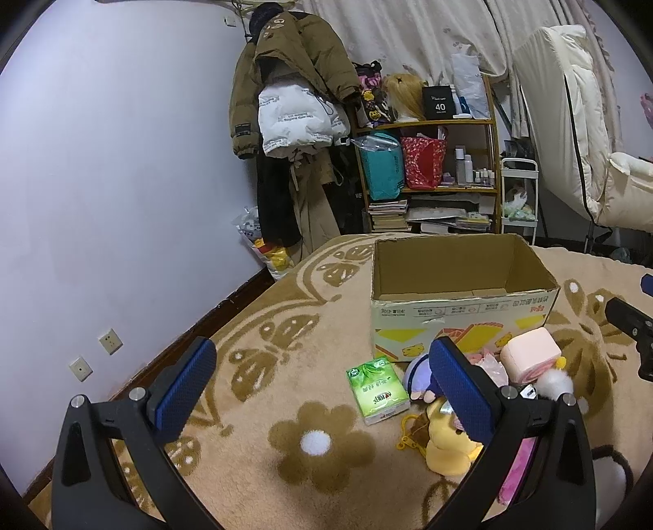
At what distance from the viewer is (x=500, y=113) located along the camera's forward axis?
2.927 ft

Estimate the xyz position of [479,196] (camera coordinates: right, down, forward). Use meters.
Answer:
(0.772, -0.344, 1.038)

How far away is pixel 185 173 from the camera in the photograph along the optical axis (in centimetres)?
98.4

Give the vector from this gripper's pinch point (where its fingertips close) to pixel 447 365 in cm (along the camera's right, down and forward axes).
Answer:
(5.0, 0.5, -4.4)

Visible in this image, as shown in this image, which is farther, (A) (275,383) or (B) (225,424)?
(A) (275,383)

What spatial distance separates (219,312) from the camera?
1.239 metres

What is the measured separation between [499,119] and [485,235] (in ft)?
3.836

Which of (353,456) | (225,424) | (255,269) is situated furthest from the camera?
(255,269)

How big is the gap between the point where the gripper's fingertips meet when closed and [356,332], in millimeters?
259

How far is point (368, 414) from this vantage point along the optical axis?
22.7 cm

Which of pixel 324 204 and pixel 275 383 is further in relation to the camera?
pixel 324 204

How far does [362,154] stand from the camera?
1090mm

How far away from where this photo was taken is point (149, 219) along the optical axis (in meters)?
0.878

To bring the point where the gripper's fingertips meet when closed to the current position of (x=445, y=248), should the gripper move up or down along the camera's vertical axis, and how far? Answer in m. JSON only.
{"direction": "up", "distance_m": 0.063}

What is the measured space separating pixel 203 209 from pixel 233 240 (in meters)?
0.247

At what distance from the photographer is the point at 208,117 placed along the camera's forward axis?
39.84 inches

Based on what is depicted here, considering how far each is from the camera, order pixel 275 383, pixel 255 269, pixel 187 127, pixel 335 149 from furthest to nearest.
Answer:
pixel 255 269
pixel 335 149
pixel 187 127
pixel 275 383

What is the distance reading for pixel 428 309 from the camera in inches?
9.66

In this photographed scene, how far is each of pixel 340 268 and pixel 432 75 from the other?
1.081 metres

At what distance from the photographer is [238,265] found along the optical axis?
1318 millimetres

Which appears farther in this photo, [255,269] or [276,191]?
[255,269]

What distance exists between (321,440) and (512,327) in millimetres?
265

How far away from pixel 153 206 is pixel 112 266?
0.312 meters

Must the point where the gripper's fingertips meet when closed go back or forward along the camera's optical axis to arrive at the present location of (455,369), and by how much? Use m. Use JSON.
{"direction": "back", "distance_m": 0.052}

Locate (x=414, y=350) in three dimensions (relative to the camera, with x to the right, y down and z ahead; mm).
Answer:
(113, 106, 289)

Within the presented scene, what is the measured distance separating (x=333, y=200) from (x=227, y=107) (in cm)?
79.1

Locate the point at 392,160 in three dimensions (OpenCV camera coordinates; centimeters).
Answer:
(31.6, -48.1, 104.9)
